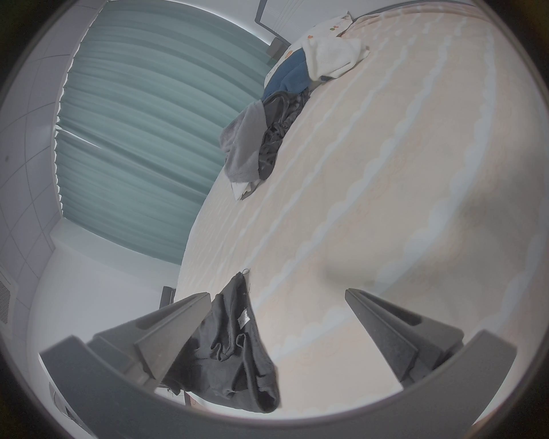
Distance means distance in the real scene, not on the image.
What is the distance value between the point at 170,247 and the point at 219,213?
2.146 metres

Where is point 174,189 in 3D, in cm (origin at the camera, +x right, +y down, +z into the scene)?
(-119.2, -36.1, 155.0)

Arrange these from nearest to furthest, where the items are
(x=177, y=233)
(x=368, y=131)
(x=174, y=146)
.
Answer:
1. (x=368, y=131)
2. (x=174, y=146)
3. (x=177, y=233)

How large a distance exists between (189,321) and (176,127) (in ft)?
5.624

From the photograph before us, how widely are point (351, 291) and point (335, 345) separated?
56 mm

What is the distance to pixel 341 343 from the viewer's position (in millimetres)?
90

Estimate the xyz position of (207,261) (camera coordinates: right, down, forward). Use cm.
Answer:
(-23.6, 14.6, 48.6)

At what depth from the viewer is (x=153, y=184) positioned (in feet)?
4.682

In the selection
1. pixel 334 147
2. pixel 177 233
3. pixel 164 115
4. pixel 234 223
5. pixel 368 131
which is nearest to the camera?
pixel 368 131

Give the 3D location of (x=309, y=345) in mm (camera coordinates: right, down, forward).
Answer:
(32, 115, 109)

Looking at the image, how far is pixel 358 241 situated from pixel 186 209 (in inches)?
80.76

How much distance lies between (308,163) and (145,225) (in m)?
2.455

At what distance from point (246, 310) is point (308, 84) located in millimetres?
499

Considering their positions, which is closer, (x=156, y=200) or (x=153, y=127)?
(x=153, y=127)

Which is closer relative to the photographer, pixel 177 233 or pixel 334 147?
pixel 334 147

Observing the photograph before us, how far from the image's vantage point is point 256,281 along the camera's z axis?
0.702ft

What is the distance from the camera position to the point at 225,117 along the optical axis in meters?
1.220

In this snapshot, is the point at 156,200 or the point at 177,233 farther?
the point at 177,233

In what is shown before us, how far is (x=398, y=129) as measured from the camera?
10.8cm

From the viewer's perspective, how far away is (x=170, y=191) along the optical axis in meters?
1.550

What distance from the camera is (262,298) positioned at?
189 millimetres

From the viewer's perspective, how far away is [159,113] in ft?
3.285

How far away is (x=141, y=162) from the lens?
1.232 metres
